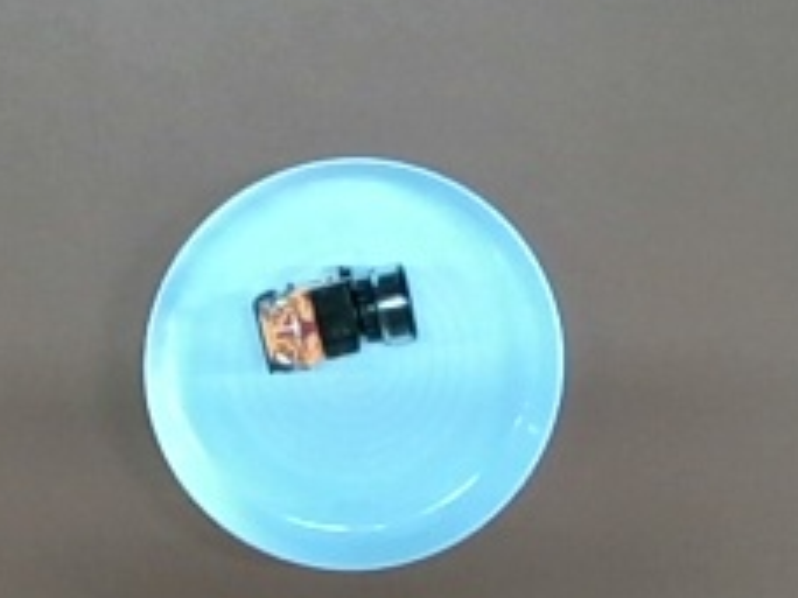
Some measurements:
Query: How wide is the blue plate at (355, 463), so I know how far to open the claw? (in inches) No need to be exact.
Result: 7 in
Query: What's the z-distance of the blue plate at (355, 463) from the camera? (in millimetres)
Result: 616 mm
